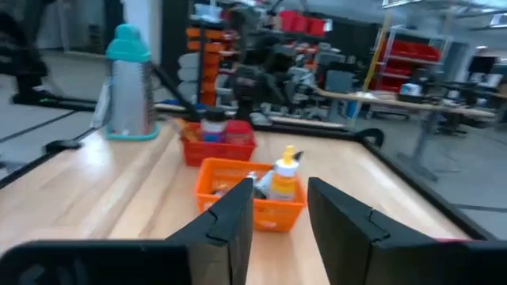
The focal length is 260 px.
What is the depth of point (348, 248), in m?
0.069
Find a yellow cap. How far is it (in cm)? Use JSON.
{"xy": [287, 161], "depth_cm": 34.7}
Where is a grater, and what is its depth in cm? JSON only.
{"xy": [123, 89], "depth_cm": 50.8}
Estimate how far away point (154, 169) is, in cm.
41.3
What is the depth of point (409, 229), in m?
0.063
